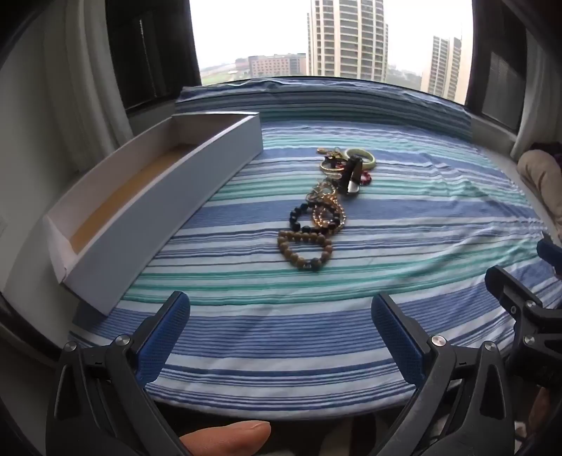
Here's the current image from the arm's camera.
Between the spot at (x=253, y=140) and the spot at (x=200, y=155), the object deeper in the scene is the spot at (x=253, y=140).
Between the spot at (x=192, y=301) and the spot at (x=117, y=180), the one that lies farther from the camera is the spot at (x=117, y=180).
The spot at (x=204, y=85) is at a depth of 71cm.
